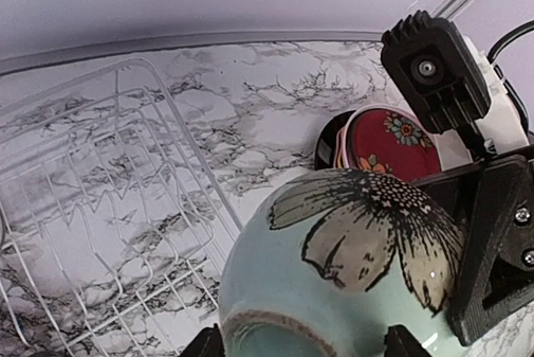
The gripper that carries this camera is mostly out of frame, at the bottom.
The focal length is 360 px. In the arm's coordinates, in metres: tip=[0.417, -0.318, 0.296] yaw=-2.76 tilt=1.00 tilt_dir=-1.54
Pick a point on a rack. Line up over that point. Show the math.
Rack: pixel (121, 222)
Where the gripper would land: (304, 344)
Error right in the picture ≈ -0.068 m
Error up in the picture ≈ 0.106 m
Picture right, in the arm's axes = (cos(yaw), sin(yaw)) = (cos(-2.76), sin(-2.76)) = (-0.928, -0.372)
Picture up, in the arm's axes = (-sin(yaw), cos(yaw)) = (0.372, -0.928)
Move = error right × picture right + error up × picture up = -0.068 × (-0.928, -0.372) + 0.106 × (0.372, -0.928) = (0.103, -0.073) m
Target = tip + move = (0.417, -0.318) + (0.103, -0.073) = (0.520, -0.391) m
Distance to move = √(0.103² + (-0.073)²) = 0.126 m
Lined up to begin with (within 0.02 m)? 0.126 ≥ 0.02, so no
